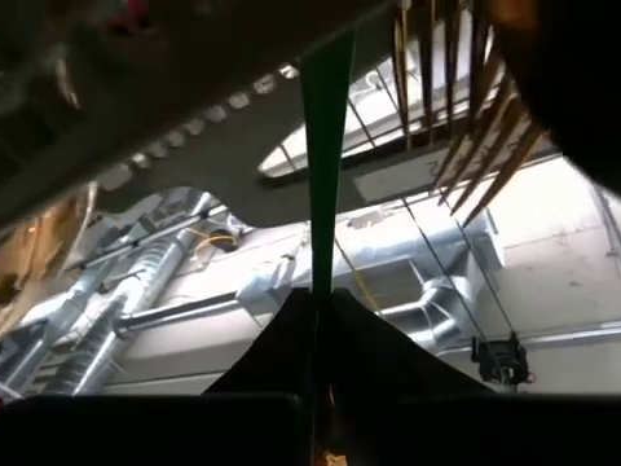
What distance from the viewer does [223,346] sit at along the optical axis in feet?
10.805

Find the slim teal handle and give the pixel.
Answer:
(317, 278)

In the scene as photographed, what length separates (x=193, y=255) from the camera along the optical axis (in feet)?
14.522

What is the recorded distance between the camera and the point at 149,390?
3.312 meters

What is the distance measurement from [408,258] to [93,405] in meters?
2.709

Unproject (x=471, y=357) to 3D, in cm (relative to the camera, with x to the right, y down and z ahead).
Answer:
(81.6, 63.9, 219.6)

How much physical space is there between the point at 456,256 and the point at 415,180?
8.151ft

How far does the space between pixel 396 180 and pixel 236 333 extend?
3352 millimetres

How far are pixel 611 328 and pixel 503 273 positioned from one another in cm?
59.8

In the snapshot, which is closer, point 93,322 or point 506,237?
point 506,237

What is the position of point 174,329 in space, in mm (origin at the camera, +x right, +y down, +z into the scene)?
(-1247, 880, 3719)

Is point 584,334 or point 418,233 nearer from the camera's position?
point 584,334

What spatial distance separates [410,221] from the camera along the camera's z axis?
2.929 meters

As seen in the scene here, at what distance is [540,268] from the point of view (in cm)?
248.6

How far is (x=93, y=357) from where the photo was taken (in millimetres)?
3621

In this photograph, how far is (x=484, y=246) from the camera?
251.8 centimetres

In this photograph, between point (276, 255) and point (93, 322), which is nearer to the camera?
point (276, 255)

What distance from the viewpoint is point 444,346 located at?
7.639 feet
